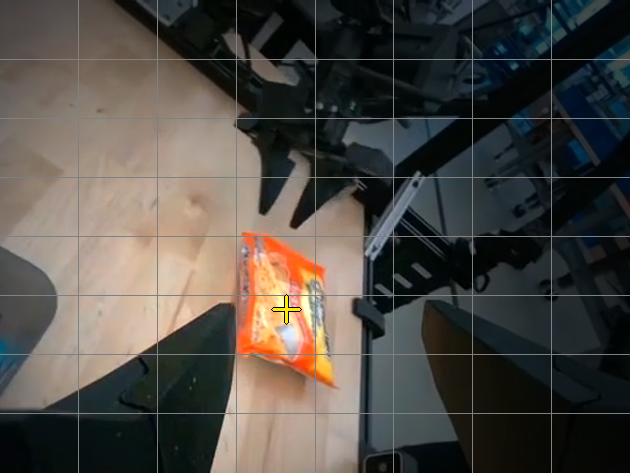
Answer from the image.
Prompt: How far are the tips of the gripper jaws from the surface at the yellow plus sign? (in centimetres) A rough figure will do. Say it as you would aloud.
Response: thirty centimetres

